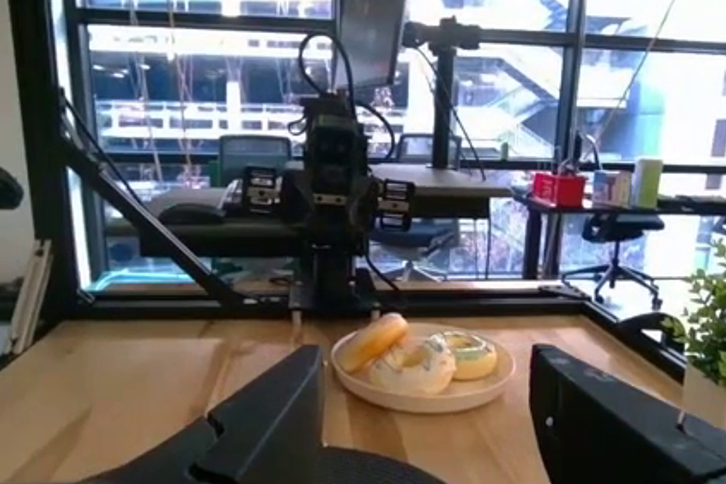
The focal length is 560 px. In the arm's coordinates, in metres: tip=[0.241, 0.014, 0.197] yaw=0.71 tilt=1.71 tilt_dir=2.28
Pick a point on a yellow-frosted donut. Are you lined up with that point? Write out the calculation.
Yellow-frosted donut: at (414, 369)
Spot straight below the gripper: below the image
Offset right in the image ≈ 0.022 m
Offset up in the image ≈ 0.391 m
Image right, in the arm's axes = (cos(yaw), sin(yaw)) = (cos(0.71), sin(0.71)) = (0.758, 0.652)
Image up, in the arm's axes = (-sin(yaw), cos(yaw)) = (-0.652, 0.758)
Move = offset right × image right + offset up × image up = 0.022 × (0.758, 0.652) + 0.391 × (-0.652, 0.758) = (-0.238, 0.311) m
New position = tip + move = (0.241, 0.014) + (-0.238, 0.311) = (0.003, 0.325) m
Distance to move = √((-0.238)² + 0.311²) = 0.392 m
Lined up (within 0.02 m)? 0.392 ≥ 0.02, so no
